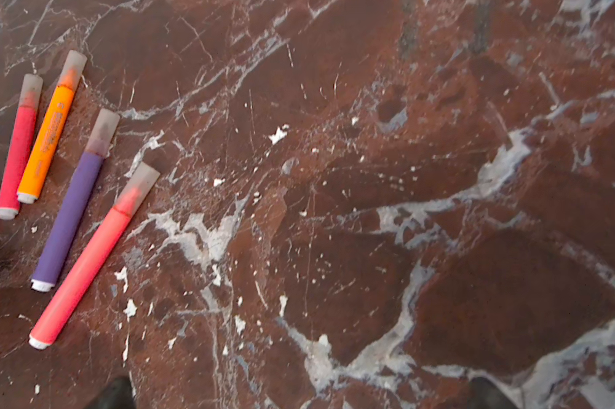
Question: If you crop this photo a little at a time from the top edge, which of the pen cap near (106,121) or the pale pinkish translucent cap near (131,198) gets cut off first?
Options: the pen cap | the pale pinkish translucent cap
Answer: the pen cap

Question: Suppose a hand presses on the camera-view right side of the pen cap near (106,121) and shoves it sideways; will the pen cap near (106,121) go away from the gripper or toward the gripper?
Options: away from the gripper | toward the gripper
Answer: away from the gripper

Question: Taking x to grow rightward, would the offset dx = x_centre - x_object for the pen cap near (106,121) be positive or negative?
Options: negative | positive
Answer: positive

